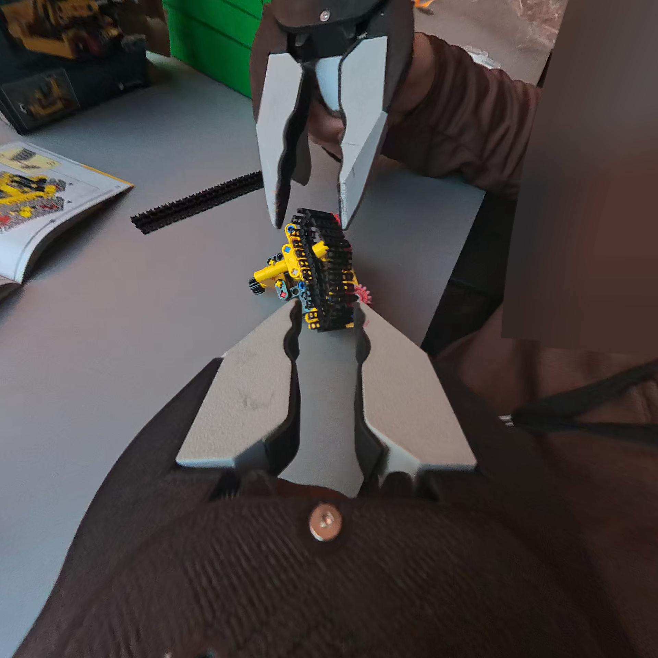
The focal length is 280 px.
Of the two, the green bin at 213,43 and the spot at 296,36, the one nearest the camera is the spot at 296,36.
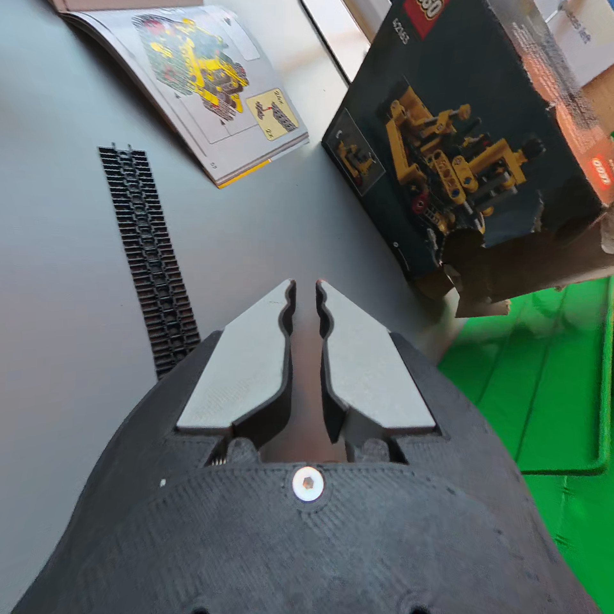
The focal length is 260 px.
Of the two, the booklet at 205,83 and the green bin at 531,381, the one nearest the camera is the green bin.
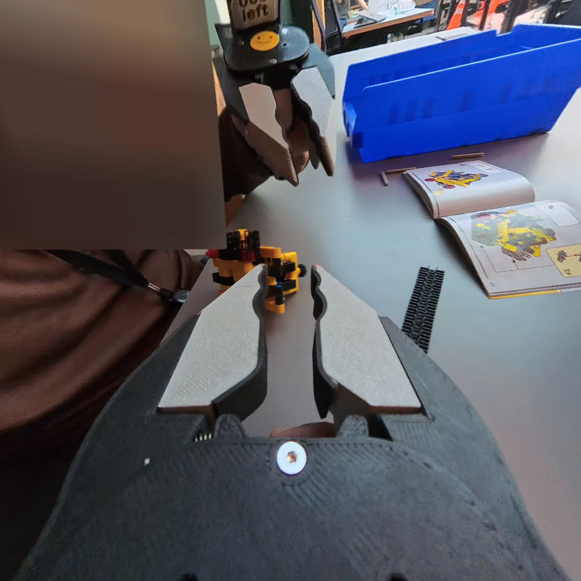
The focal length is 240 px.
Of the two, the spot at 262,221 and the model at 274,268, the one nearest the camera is the model at 274,268.
